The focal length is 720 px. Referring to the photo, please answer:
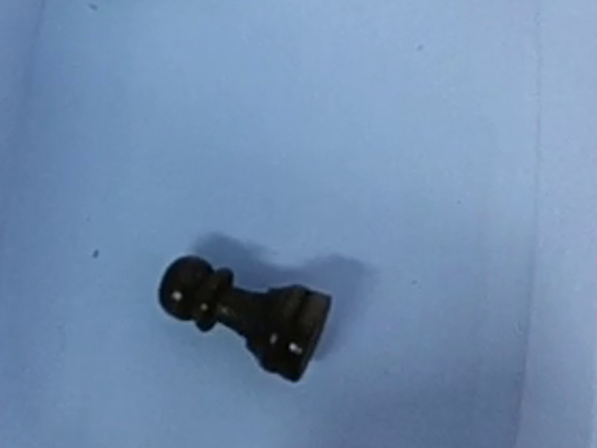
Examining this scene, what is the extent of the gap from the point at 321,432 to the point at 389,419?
1.2 centimetres

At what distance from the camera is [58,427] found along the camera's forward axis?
123mm

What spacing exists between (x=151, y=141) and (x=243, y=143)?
0.017 meters

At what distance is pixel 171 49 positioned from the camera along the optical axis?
0.433ft

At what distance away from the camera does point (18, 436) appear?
123mm

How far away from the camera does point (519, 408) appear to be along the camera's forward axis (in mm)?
125

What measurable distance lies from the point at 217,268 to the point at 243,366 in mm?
18

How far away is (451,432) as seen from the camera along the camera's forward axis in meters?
0.125

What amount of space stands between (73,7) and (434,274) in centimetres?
8.6

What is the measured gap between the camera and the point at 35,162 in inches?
5.08

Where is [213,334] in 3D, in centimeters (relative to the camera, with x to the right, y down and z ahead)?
(-1.5, 2.0, 12.6)

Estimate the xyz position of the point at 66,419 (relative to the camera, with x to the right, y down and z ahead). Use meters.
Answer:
(-0.042, 0.036, 0.124)

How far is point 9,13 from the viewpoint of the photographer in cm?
11.7

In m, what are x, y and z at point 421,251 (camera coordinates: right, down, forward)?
(0.022, 0.005, 0.128)

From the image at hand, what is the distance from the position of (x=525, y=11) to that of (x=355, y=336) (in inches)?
2.80

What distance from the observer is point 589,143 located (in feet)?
0.391

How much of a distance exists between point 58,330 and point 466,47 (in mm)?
93

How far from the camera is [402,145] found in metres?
0.131
